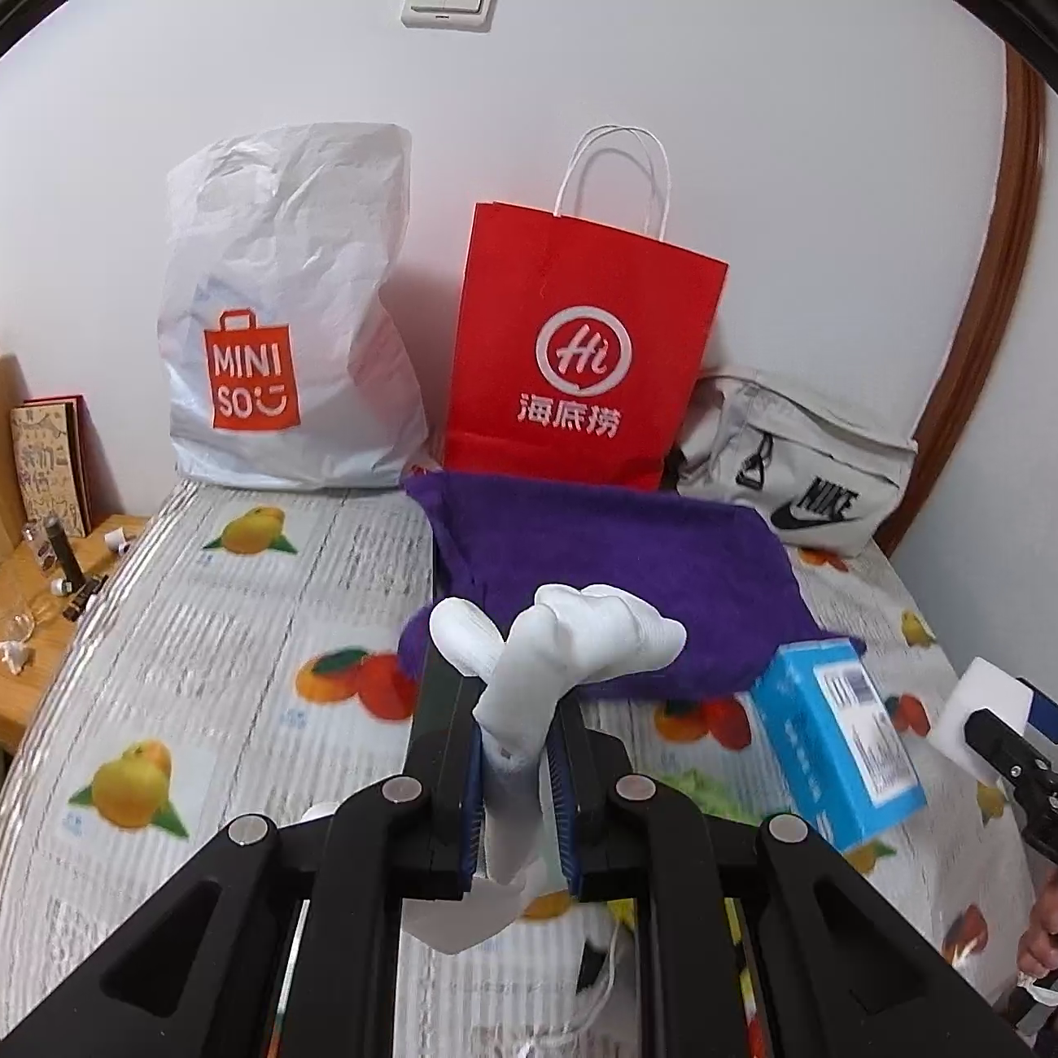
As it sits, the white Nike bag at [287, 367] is 30.2 cm tall.
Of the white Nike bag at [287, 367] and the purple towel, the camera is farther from the purple towel.
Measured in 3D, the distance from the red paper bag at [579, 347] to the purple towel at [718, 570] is 24.9 cm.
